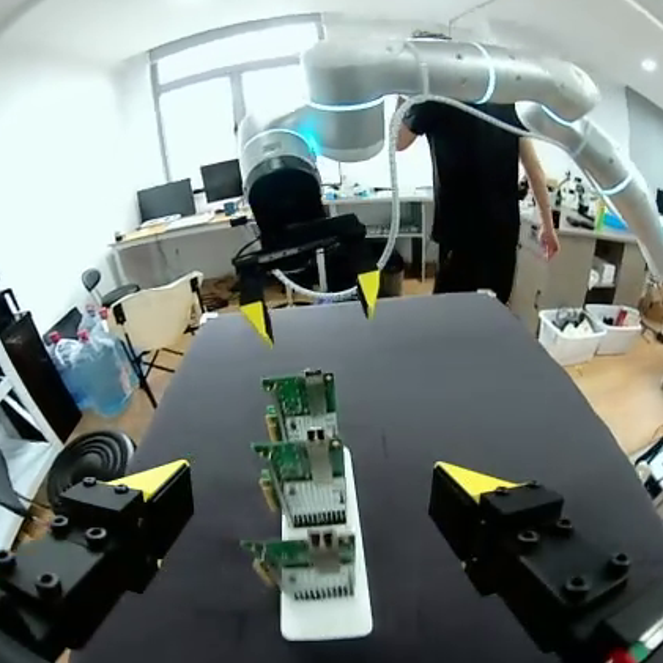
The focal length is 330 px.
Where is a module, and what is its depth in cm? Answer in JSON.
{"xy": [303, 397], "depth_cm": 29.8}
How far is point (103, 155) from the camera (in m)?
2.164
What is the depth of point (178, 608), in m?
0.229
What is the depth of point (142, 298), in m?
1.285
